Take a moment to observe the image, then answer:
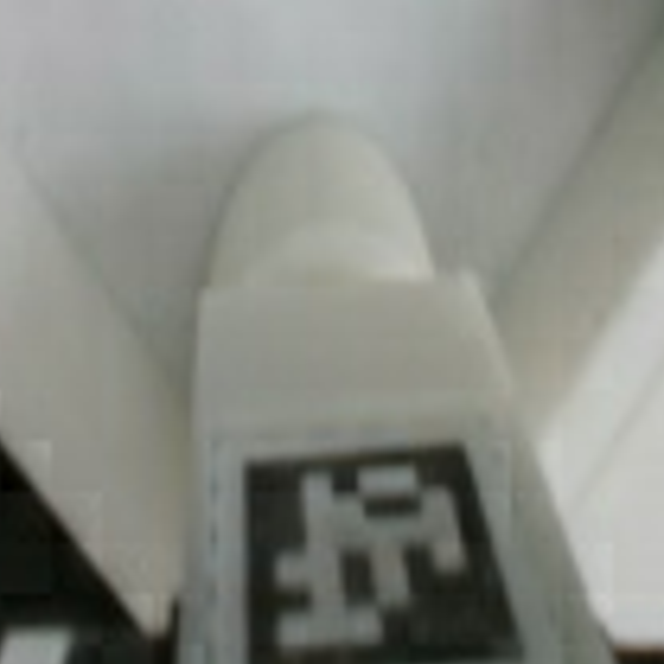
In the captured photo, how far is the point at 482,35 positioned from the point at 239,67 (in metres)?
0.034

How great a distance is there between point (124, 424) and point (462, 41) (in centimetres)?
5.5

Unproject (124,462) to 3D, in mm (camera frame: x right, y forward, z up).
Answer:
(-26, 127, -9)

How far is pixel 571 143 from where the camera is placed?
14.5cm

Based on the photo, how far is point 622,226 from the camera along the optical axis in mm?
131

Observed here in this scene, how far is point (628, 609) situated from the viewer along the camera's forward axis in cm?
13.2

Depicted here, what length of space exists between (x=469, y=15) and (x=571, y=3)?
1.4 cm

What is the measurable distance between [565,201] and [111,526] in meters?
0.068

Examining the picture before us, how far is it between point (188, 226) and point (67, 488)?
30 mm

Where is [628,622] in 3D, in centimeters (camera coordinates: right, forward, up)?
(3.8, 13.3, -2.1)

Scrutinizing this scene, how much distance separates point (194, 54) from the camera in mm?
137

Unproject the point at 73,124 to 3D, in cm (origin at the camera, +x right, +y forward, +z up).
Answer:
(-3.6, 13.8, 1.6)

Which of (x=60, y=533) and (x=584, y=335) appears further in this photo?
(x=60, y=533)

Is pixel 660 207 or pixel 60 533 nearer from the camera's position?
pixel 660 207

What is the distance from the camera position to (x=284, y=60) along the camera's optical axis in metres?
0.139

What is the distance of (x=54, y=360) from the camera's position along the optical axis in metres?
0.124

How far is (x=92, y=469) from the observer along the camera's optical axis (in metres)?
0.123

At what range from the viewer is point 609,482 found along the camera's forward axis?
0.422 ft

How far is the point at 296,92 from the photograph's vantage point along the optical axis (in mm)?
140
